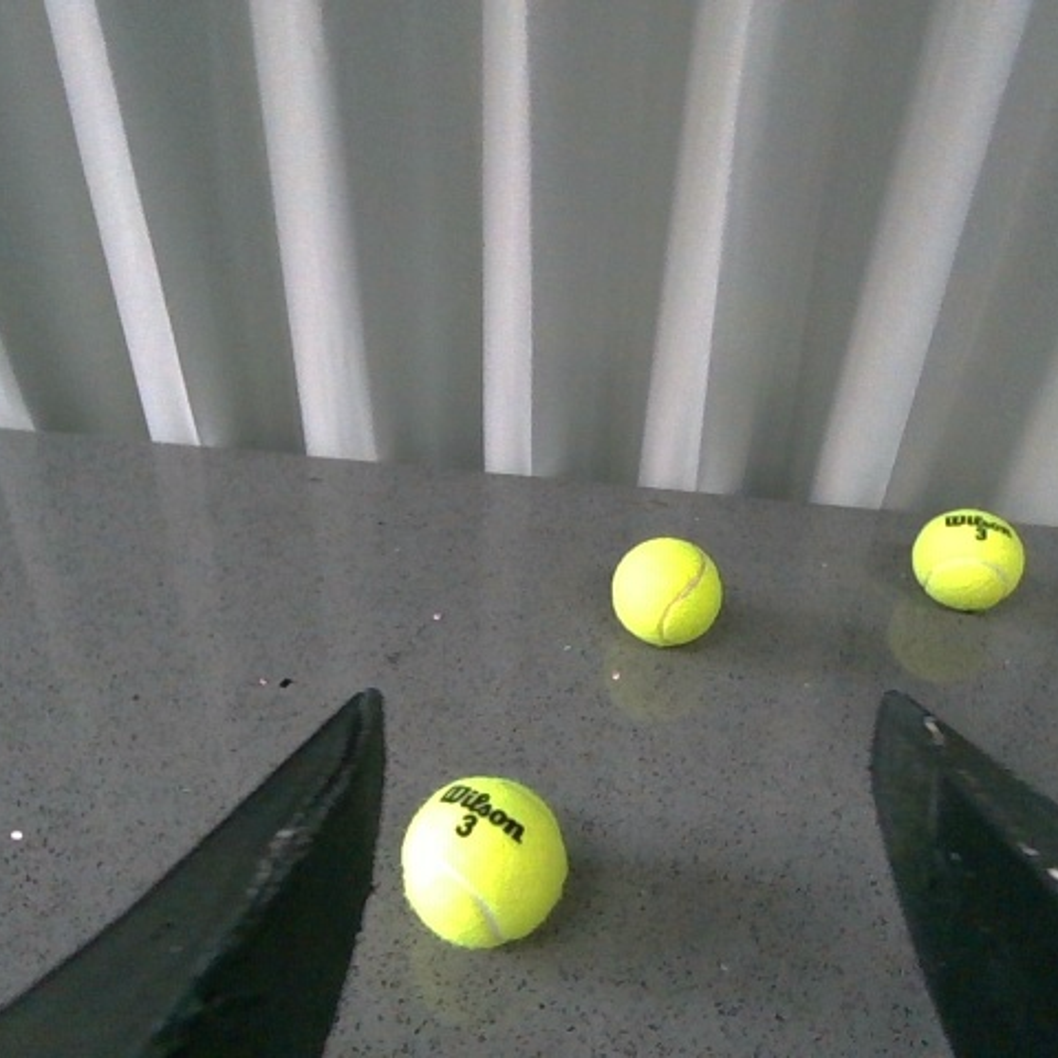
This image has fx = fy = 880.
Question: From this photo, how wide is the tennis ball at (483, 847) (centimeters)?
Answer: approximately 6.7 cm

